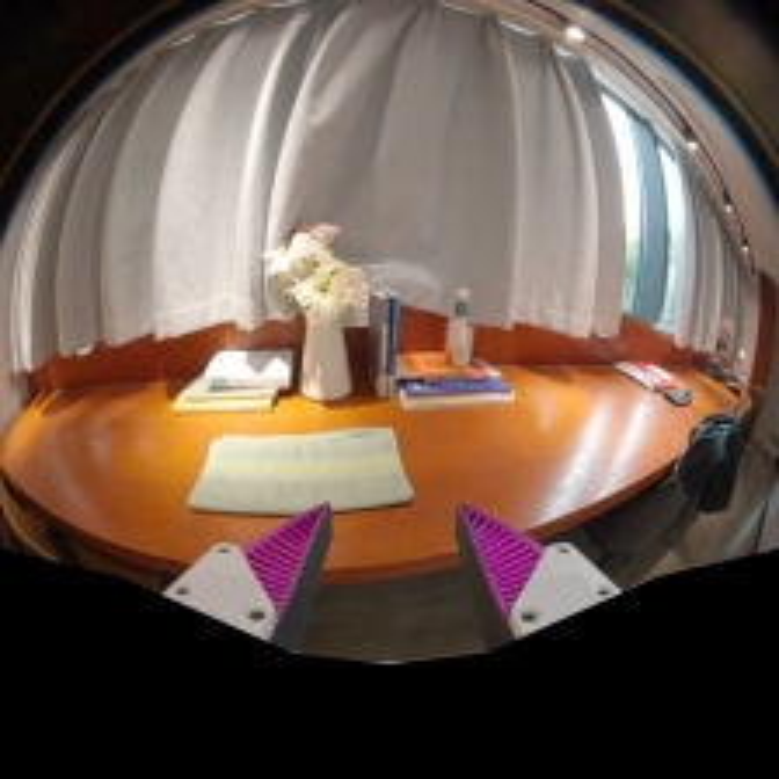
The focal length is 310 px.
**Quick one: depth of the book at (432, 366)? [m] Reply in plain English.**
About 0.780 m from the camera.

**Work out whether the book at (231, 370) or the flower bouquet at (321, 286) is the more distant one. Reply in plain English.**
the book

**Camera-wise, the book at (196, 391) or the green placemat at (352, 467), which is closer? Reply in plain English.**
The green placemat, by the look of it.

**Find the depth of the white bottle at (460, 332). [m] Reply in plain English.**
Depth: 0.732 m.

